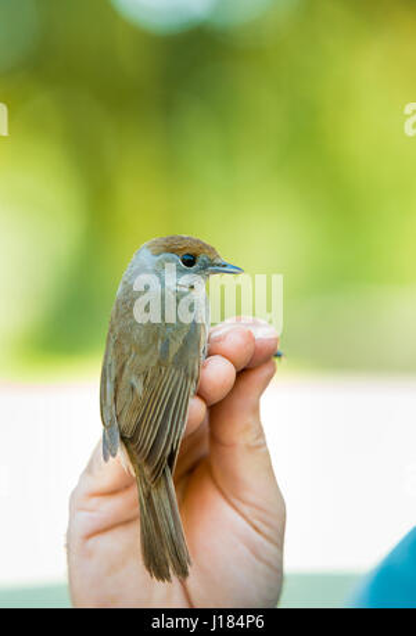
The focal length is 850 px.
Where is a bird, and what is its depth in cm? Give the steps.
Pixel: (156, 381)
Opposite edges: (147, 570), (164, 237)
Apparent span = sqrt((164 - 147)^2 + (570 - 237)^2) = 333 px
Actual span: about 12.5 cm
Distance = focal length * actual span / apparent span = 850 * 12.5 / 333 = 31.9 cm
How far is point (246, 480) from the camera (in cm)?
36.1
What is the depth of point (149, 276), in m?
0.331
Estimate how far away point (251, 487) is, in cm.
36.2
